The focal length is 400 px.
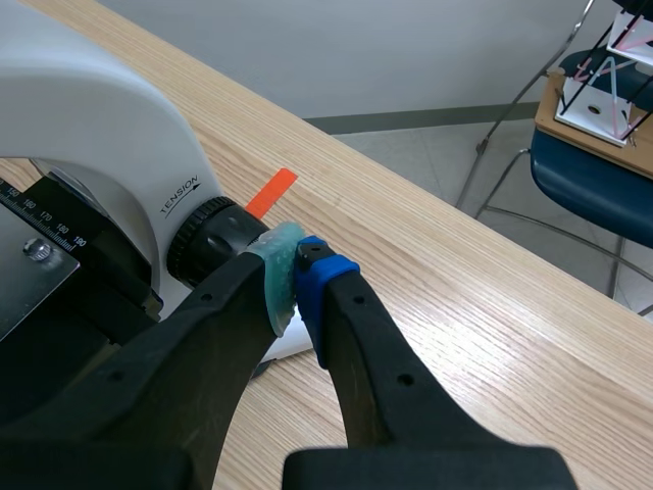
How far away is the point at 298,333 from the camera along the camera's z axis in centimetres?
30.1

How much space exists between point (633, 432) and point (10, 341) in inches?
17.11

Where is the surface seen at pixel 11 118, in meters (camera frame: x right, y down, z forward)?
(-0.095, -0.037, 0.116)

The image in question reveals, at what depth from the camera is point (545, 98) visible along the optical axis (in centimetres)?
95.2

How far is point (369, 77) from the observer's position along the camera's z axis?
123.4 cm

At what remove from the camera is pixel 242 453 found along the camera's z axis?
29.9 centimetres

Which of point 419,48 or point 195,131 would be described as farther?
point 419,48

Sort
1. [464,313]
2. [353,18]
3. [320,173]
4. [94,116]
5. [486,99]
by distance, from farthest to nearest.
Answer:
[486,99], [353,18], [320,173], [464,313], [94,116]

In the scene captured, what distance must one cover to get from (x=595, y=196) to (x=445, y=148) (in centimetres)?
71.6

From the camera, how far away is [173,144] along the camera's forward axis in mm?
181

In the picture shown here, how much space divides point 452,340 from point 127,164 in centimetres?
29.7

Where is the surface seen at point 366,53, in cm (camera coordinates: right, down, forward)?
(9.8, -55.1, 115.5)

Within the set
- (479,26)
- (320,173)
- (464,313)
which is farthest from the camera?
(479,26)

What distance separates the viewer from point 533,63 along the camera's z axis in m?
1.246

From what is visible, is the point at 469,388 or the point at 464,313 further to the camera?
the point at 464,313

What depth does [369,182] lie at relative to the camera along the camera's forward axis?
1.404ft

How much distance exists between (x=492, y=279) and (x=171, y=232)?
11.86 inches

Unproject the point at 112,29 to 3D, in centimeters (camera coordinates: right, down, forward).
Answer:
(-27.6, -26.8, 49.4)

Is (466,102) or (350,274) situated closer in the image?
(350,274)

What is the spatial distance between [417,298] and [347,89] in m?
1.037

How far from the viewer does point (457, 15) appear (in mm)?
1096

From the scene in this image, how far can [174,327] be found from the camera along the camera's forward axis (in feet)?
0.255

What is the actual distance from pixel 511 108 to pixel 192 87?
1.286 m
